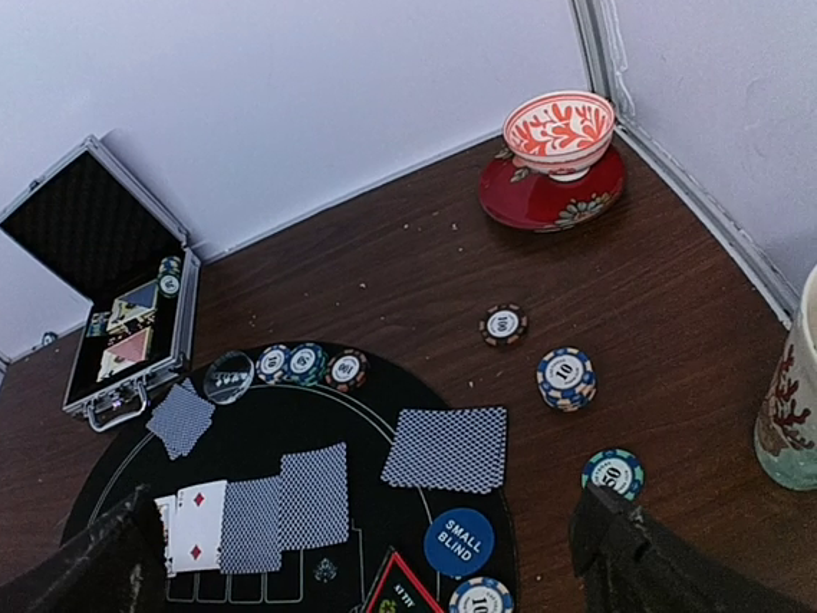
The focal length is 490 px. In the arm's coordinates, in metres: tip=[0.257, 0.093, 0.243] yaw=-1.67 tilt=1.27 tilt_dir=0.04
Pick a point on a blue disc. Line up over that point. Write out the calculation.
Blue disc: at (461, 534)
Spot straight below the gripper: (532, 606)
Error right in the image: about -0.040 m
Error up in the image: about 0.057 m
Image right, in the arm's axes = (cos(yaw), sin(yaw)) = (cos(-1.67), sin(-1.67)) = (-0.099, -0.995)
Image up, in the arm's axes = (-sin(yaw), cos(yaw)) = (0.995, -0.099)
Move = error right * image right + error up * image up = -0.040 * (-0.099, -0.995) + 0.057 * (0.995, -0.099) = (0.061, 0.034) m
Goal = tip + move = (0.257, 0.093) + (0.061, 0.034) = (0.318, 0.127) m
Distance to move = sqrt(0.061^2 + 0.034^2) = 0.070 m
Already lined up (within 0.02 m)? 0.070 >= 0.02, so no
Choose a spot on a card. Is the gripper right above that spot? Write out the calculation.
Card: at (195, 520)
Spot straight below the gripper: (532, 606)
Error right in the image: about -0.277 m
Error up in the image: about 0.092 m
Image right, in the arm's axes = (cos(yaw), sin(yaw)) = (cos(-1.67), sin(-1.67)) = (-0.099, -0.995)
Image up, in the arm's axes = (-sin(yaw), cos(yaw)) = (0.995, -0.099)
Move = error right * image right + error up * image up = -0.277 * (-0.099, -0.995) + 0.092 * (0.995, -0.099) = (0.119, 0.267) m
Goal = tip + move = (0.257, 0.093) + (0.119, 0.267) = (0.376, 0.360) m
Distance to move = sqrt(0.119^2 + 0.267^2) = 0.292 m
Lined up (within 0.02 m)? 0.292 >= 0.02, so no
